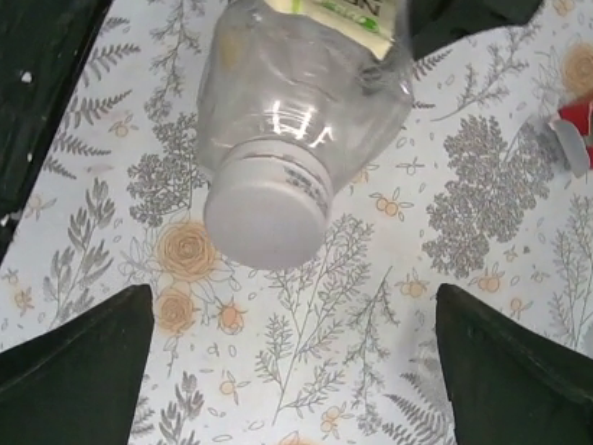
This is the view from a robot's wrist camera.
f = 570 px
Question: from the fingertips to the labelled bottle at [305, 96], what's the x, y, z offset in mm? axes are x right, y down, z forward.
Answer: (4, -61, 35)

